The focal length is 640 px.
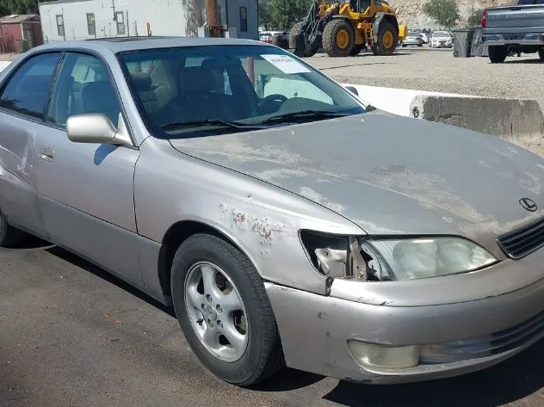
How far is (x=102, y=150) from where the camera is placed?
3.53 meters

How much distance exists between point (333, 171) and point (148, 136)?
103 centimetres

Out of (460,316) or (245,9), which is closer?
(460,316)

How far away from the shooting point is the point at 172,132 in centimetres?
335

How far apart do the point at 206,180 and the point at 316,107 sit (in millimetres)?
1328

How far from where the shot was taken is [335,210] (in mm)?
2517

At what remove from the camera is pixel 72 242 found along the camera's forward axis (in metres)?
3.96

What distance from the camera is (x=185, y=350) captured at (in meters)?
3.39

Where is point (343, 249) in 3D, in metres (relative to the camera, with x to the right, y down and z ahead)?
(0.28, 0.18, 2.47)

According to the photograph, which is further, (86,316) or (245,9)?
(245,9)

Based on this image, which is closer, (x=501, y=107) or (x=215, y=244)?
(x=215, y=244)

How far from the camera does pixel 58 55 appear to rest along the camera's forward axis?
4284mm

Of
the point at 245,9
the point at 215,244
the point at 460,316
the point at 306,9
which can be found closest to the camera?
the point at 460,316

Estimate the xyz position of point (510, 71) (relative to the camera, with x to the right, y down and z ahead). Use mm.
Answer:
(5510, -3049, 14569)

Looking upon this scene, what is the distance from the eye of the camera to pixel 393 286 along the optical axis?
93.7 inches

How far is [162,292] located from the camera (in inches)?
130

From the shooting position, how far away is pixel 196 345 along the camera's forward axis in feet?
10.3

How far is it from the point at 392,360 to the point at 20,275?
10.2 ft

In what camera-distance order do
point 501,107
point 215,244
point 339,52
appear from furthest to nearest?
point 339,52 → point 501,107 → point 215,244

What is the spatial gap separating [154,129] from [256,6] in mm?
37435

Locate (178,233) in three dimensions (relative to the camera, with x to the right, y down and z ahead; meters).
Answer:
(-0.46, 0.15, 3.12)

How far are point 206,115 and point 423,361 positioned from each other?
1.85 metres

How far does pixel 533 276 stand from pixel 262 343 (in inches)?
45.8
